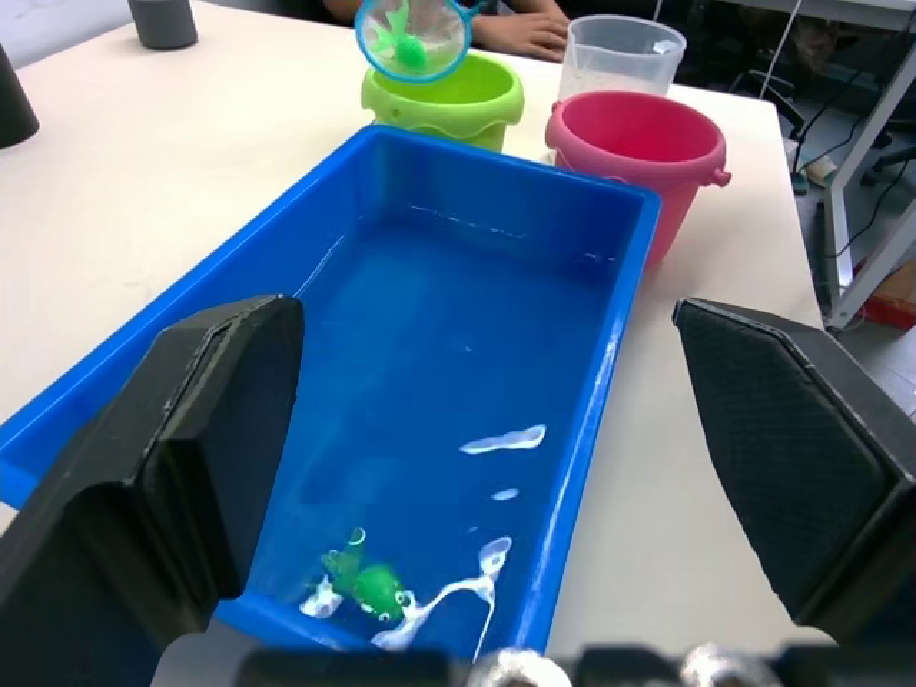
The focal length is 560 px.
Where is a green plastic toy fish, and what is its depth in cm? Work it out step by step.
Pixel: (374, 586)
Endpoints: (347, 596), (388, 567)
Span in pixels = sqrt((388 - 347)**2 + (596 - 567)**2) = 50 px
Actual span ~ 1.6 cm
Depth = focal length * actual span / span in pixels = 560 * 1.6 / 50 = 17.9 cm
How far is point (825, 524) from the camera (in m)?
0.062
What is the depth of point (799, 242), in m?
0.405
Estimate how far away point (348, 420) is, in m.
0.246
